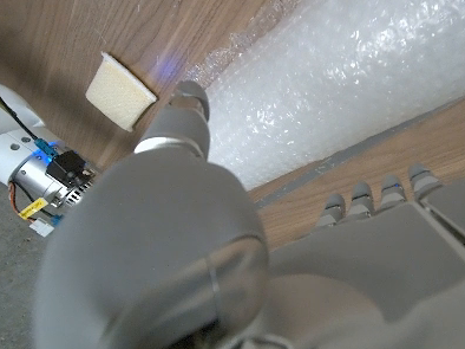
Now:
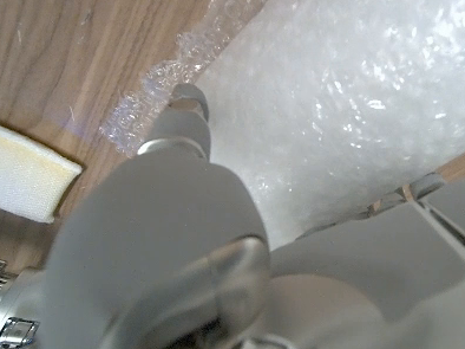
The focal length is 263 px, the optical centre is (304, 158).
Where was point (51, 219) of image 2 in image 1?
[131, 129]
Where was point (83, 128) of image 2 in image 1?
[162, 71]
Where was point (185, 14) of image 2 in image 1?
[235, 11]
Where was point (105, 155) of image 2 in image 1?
[172, 93]
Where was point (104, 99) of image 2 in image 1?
[178, 55]
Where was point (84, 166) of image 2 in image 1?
[158, 97]
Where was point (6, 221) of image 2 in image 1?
[103, 124]
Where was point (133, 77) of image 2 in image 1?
[198, 45]
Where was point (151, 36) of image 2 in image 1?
[213, 21]
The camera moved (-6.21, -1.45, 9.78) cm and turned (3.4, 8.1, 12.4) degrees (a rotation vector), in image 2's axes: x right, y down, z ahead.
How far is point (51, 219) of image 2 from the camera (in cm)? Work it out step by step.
Same point in image 1: (131, 129)
Lens distortion: small, but non-square pixels can throw off triangulation
Depth ≈ 31.1 cm
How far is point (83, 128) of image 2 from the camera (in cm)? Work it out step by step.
Same point in image 1: (162, 71)
Lens distortion: small, but non-square pixels can throw off triangulation
Depth ≈ 24.6 cm
